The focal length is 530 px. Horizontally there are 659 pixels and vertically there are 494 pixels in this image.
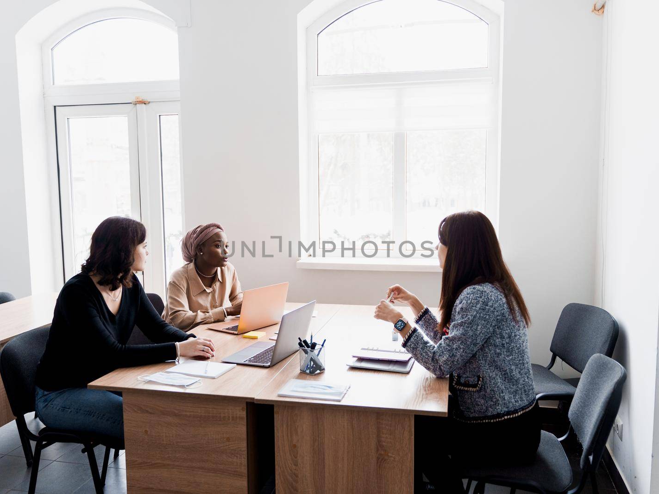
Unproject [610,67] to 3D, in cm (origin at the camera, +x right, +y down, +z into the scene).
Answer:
(166, -106, 317)

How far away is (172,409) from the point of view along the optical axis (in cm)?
191

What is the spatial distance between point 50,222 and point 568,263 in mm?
4291

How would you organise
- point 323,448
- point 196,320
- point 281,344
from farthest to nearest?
point 196,320 → point 281,344 → point 323,448

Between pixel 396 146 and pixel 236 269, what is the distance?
5.11ft

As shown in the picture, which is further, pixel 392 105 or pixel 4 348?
pixel 392 105

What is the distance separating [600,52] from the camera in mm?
3423

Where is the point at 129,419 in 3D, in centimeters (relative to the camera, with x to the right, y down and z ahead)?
(-74, 64, 196)

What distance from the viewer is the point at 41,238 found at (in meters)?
4.68

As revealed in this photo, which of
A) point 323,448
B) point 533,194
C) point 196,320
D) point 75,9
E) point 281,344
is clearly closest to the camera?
point 323,448

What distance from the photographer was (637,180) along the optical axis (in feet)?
7.94

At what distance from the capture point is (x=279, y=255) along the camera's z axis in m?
4.08

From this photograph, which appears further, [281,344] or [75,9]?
[75,9]

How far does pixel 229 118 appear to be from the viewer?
4049 millimetres

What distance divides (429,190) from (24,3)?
3.61 meters

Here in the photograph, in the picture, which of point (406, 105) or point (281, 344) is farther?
point (406, 105)

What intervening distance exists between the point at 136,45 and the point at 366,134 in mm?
2095

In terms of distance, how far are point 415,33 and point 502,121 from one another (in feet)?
3.28

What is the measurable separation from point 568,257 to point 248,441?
2.58 meters

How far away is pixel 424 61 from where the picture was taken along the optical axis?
13.1ft

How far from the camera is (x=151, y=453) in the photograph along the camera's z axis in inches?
76.9

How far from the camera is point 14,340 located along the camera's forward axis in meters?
2.30

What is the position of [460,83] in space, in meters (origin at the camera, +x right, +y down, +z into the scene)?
(0.96, -1.20, 3.92)
